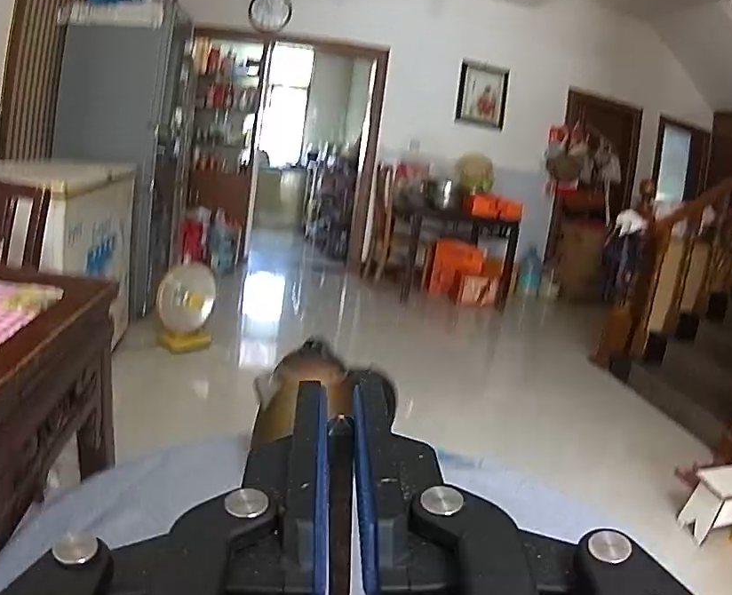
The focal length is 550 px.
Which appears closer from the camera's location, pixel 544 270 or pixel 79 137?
pixel 79 137

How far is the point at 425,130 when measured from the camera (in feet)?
15.484

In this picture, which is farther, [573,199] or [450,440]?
[573,199]

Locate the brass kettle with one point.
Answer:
[278,401]

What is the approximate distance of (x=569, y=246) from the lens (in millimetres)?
4974

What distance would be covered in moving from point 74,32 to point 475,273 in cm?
346.3

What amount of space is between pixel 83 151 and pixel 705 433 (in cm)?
361.9

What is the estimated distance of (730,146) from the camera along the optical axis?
4948 mm

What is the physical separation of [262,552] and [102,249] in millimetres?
2273

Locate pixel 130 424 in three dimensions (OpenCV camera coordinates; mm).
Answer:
(-883, 493, 1896)

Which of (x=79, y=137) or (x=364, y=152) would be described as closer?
(x=79, y=137)

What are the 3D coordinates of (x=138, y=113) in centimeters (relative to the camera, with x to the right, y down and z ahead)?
(-121.8, -97.9, 262.6)

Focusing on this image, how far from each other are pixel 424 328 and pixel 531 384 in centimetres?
92.5

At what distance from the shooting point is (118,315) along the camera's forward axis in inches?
98.74

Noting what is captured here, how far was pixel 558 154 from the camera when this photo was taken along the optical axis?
495.1cm

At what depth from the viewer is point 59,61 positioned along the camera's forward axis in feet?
8.113

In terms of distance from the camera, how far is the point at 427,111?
15.344ft

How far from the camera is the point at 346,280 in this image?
4537mm
